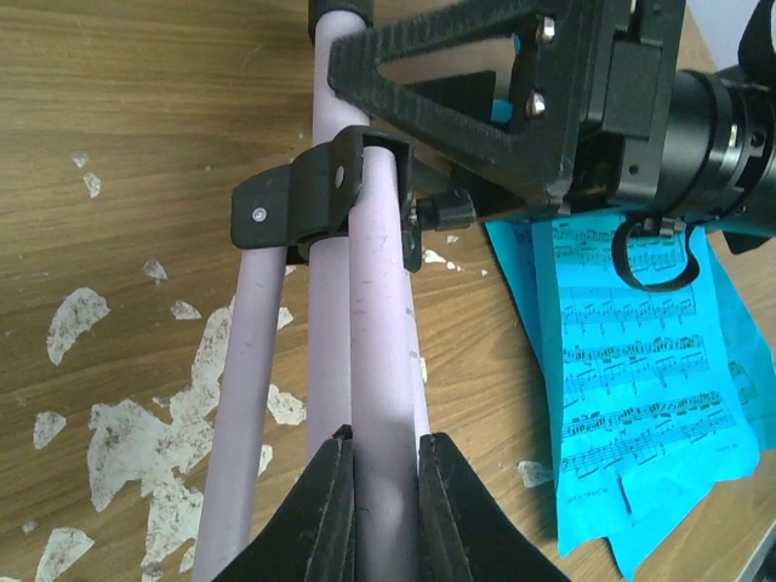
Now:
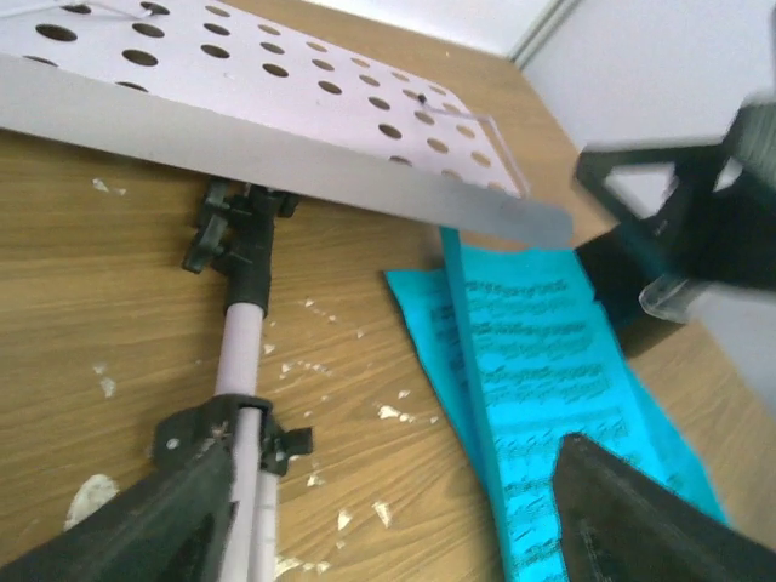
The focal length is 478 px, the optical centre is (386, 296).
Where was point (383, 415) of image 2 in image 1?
[429, 259]
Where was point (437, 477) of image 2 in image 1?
[483, 334]
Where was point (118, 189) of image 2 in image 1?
out of view
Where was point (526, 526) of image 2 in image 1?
[575, 395]
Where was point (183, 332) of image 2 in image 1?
[189, 131]
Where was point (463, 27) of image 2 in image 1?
out of view
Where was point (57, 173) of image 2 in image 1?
out of view
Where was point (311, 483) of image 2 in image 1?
hidden
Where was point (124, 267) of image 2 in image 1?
[109, 37]
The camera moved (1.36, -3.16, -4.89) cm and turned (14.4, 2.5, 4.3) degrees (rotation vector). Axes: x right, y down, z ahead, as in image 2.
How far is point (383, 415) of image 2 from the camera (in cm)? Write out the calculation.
Same point in image 1: (429, 259)
Lens distortion: small
Without the rotation = (429, 259) rotated by (-14.4, -2.5, -4.3) degrees = (410, 378)
Disparity in y = 378 - 415 = -37 px
Pixels from centre = 378 - 296 = 82 px
Depth = (focal length × move down - pixels from centre × move ahead) / disparity = (478 × (-3.16) - 82 × (-4.89)) / (-37) = (-1510.48 - (-400.98)) / (-37) = -1109.5 / (-37) = 30.0 cm
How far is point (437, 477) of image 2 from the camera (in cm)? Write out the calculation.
Same point in image 1: (483, 334)
Lens distortion: small
Without the rotation = (483, 334) rotated by (-14.4, -2.5, -4.3) degrees = (473, 452)
Disparity in x = 473 - 437 = 36 px
Pixels from centre = 473 - 386 = 87 px
Depth = (focal length × move right - pixels from centre × move ahead) / disparity = (478 × 1.36 - 87 × (-4.89)) / 36 = (650.08 - (-425.43)) / 36 = 1075.51 / 36 = 29.9 cm
